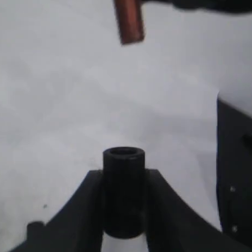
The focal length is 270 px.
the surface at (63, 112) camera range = 43.6 cm
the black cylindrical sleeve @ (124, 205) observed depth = 10.4 cm
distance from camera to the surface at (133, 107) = 52.3 cm
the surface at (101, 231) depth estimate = 10.7 cm
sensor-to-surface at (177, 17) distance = 55.4 cm
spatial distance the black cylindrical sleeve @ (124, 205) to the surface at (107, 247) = 24.1 cm
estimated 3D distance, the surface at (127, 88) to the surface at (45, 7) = 30.9 cm
